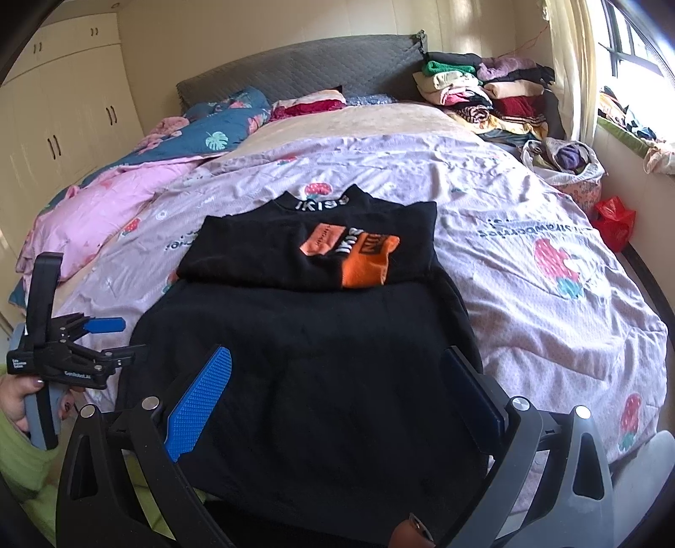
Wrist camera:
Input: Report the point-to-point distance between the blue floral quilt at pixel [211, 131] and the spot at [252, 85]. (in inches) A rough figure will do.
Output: Estimated: 44 inches.
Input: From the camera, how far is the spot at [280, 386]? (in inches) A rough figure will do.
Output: About 9 inches from the camera.
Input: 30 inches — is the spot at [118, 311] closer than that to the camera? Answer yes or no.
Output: yes
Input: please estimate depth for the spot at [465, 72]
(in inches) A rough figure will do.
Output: 43 inches or so.
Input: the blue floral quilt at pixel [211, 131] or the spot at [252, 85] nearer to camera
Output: The blue floral quilt at pixel [211, 131], by the look of it.
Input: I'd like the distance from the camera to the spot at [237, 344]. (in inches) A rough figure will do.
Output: It's roughly 10 inches from the lens.
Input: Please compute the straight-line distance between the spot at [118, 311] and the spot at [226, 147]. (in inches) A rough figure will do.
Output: Approximately 37 inches.
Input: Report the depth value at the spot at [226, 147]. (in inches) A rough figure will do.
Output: The depth is 40 inches.
